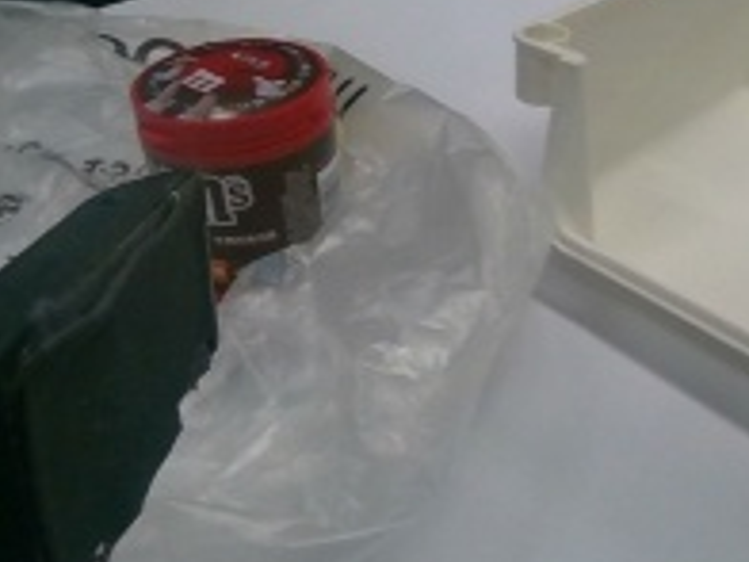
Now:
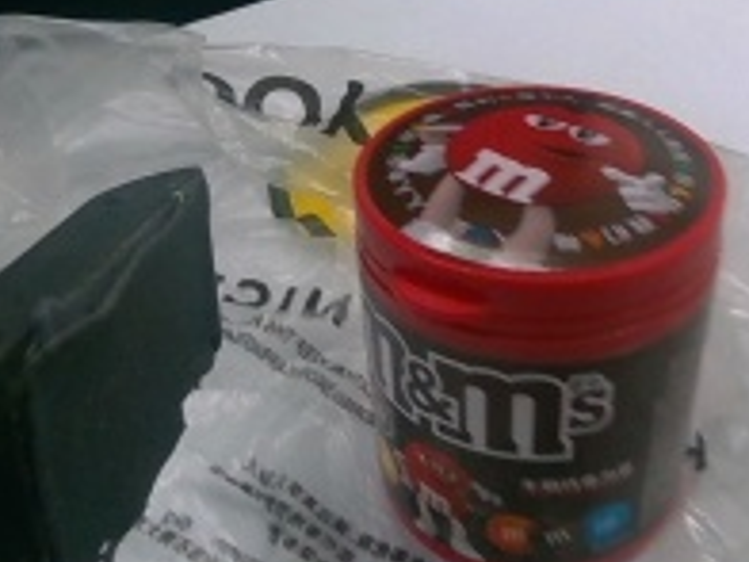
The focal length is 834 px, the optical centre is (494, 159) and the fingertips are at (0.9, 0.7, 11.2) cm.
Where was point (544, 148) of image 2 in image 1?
[231, 67]
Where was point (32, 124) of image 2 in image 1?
out of view
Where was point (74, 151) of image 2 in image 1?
[22, 88]
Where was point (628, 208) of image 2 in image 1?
[255, 94]
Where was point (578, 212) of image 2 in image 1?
[231, 97]
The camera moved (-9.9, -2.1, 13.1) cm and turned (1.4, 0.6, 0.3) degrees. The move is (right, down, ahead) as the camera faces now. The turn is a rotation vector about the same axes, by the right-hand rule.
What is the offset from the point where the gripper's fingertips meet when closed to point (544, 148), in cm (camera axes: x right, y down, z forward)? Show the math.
Same point in image 1: (231, 67)
Lens distortion: small
With the camera's turn undone = (231, 67) rotated by (-1.4, -0.6, -0.3) degrees = (222, 89)
Parallax in x = 222 − 544 = -322 px
Pixels from centre = 222 − 494 = -272 px
Depth = (focal length × move right − pixels from centre × move ahead) ÷ parallax = (834 × (-9.9) − (-272) × 13.1) ÷ (-322) = (-8256.6 − (-3563.2)) ÷ (-322) = -4693.4 ÷ (-322) = 14.6 cm
Right of the camera = (x − centre x) × depth ÷ focal length = (544 − 494) × 14.6 ÷ 834 = 0.9 cm
Down from the camera = (y − centre y) × depth ÷ focal length = (148 − 159) × 14.6 ÷ 834 = -0.2 cm
Offset = (right, down, depth) − fingertips = (0.9, -0.2, 14.6) − (0.9, 0.7, 11.2) = (0.0, -0.9, 3.4) cm
Between the fingers? no
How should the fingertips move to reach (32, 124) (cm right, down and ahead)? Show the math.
Same point in image 1: out of view, so can't triangulate
Depth ≈ 24.3 cm
Right of the camera = (x − centre x) × depth ÷ focal length = (32 − 494) × 24.3 ÷ 834 = -13.5 cm
Down from the camera = (y − centre y) × depth ÷ focal length = (124 − 159) × 24.3 ÷ 834 = -1.0 cm
Offset = (right, down, depth) − fingertips = (-13.5, -1.0, 24.3) − (0.9, 0.7, 11.2) = (-14.4, -1.7, 13.1) cm
Between the fingers? no
